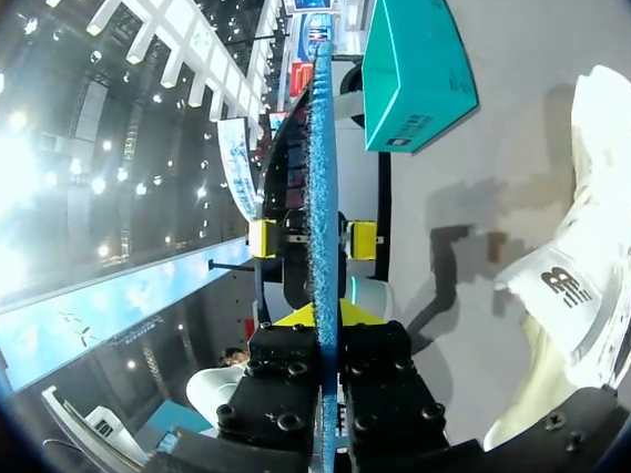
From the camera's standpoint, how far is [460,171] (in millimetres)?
357

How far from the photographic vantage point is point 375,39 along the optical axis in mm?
438

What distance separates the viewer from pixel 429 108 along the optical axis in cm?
31.0

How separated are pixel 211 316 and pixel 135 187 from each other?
15.103 ft

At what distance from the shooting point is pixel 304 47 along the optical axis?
552.8cm

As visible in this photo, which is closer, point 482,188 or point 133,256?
point 482,188

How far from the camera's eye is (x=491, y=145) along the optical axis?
0.830 feet

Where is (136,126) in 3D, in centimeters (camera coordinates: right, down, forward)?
(-436.0, -247.3, 397.2)

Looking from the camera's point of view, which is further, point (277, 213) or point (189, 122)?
point (189, 122)

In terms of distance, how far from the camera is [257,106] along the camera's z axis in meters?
6.65

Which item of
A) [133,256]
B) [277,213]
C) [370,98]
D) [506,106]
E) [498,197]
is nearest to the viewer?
[506,106]

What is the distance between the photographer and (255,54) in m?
6.31

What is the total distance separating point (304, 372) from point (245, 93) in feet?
27.52

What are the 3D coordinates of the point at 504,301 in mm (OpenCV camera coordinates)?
(252, 97, 235)

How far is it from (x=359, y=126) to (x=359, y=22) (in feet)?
14.04

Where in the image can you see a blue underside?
(319,183)

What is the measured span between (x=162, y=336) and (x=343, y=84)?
6.97m

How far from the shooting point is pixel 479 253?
307 mm
